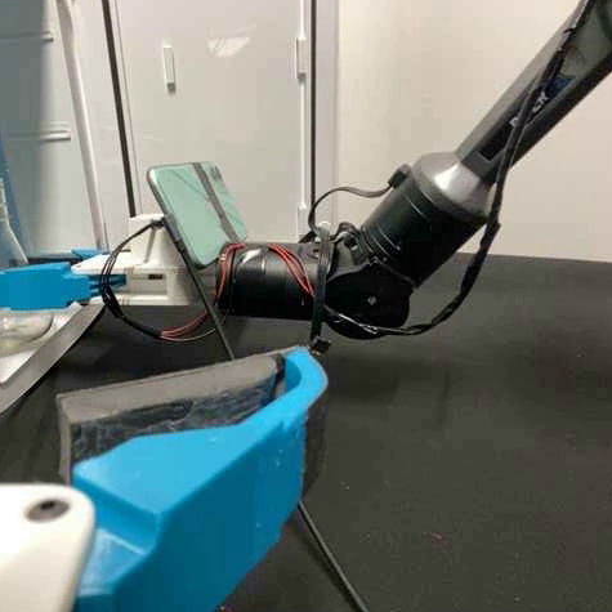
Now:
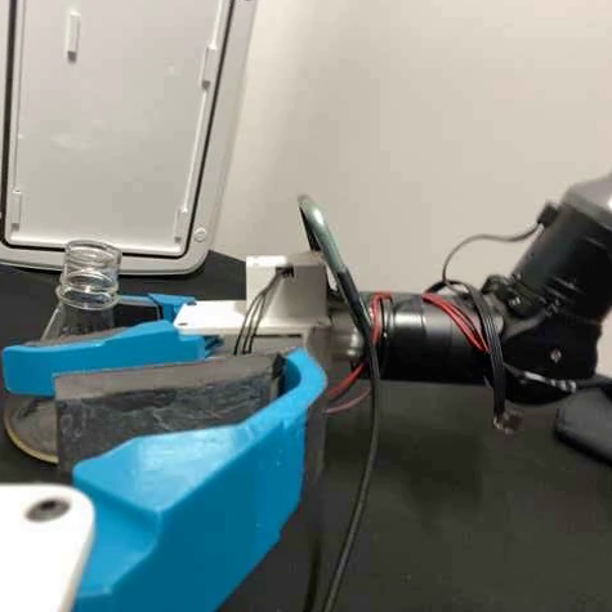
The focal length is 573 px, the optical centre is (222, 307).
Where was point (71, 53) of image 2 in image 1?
[170, 85]
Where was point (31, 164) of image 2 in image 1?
[153, 198]
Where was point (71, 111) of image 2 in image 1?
[180, 139]
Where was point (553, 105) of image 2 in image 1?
out of view
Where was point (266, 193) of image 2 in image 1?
[381, 171]
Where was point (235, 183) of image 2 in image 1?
[346, 169]
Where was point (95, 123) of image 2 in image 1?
[203, 144]
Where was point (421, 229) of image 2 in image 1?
[568, 168]
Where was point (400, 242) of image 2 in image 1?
[544, 188]
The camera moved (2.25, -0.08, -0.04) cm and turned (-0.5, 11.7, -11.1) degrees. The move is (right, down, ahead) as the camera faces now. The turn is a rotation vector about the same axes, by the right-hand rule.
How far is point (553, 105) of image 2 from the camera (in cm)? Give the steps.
Same point in image 1: out of view, so can't triangulate
Estimated depth ≈ 66.4 cm
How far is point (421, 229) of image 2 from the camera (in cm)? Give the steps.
Same point in image 1: (568, 168)
Lens distortion: too large to triangulate
Estimated depth ≈ 74.9 cm
